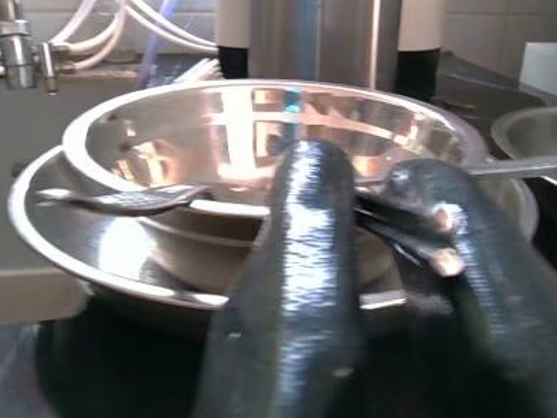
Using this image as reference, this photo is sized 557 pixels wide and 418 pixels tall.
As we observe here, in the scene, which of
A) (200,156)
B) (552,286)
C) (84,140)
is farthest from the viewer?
(200,156)

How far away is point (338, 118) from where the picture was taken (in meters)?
0.23

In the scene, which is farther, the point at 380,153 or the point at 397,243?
the point at 380,153

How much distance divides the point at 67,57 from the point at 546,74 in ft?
1.49

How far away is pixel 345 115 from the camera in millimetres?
231

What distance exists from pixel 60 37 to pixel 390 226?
533mm

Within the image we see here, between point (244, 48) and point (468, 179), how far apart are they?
43.1 centimetres

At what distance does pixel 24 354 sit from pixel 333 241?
12.7 centimetres

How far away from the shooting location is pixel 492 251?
66 millimetres

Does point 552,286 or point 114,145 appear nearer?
point 552,286

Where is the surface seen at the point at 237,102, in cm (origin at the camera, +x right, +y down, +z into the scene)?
(-1.7, -4.4, 23.4)

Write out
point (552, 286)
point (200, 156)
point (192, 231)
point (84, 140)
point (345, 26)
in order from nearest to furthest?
1. point (552, 286)
2. point (192, 231)
3. point (84, 140)
4. point (200, 156)
5. point (345, 26)

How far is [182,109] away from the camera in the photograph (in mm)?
227

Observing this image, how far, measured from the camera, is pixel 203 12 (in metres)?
0.56

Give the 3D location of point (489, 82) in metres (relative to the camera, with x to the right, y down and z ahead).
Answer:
(0.198, -0.118, 0.521)

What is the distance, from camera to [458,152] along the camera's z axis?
200mm

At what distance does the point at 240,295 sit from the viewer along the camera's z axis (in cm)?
6.5

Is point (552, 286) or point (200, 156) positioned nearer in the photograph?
point (552, 286)

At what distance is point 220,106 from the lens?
232mm

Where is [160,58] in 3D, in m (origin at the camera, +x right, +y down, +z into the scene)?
(-0.114, -0.147, 0.547)

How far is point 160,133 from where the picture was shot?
22.3 centimetres

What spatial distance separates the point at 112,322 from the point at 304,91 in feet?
0.39

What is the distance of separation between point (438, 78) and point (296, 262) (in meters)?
0.50
